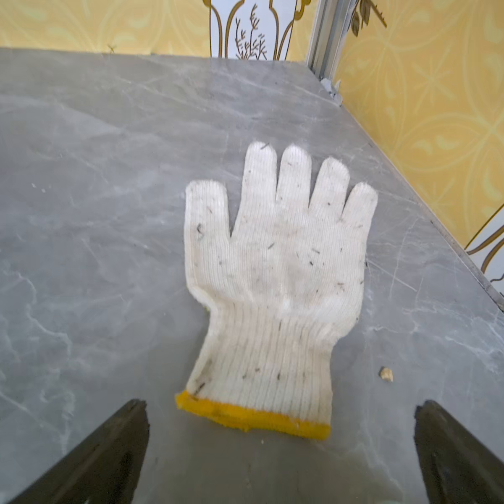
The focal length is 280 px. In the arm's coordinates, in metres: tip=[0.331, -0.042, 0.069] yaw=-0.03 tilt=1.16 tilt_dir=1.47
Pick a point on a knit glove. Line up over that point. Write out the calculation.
Knit glove: at (275, 279)
Spot straight below the gripper: (256, 444)
Error right in the image: about 0.006 m
Error up in the image: about 0.088 m
Image right, in the arm's axes = (cos(yaw), sin(yaw)) = (cos(-0.03), sin(-0.03)) = (1.000, -0.030)
Image up, in the arm's axes = (-sin(yaw), cos(yaw)) = (0.030, 1.000)
Move = error right * image right + error up * image up = 0.006 * (1.000, -0.030) + 0.088 * (0.030, 1.000) = (0.009, 0.088) m
New position = tip + move = (0.331, -0.042) + (0.009, 0.088) = (0.340, 0.046) m
Length of the move = sqrt(0.009^2 + 0.088^2) = 0.088 m
Lined up to begin with (within 0.02 m)? 0.088 >= 0.02, so no
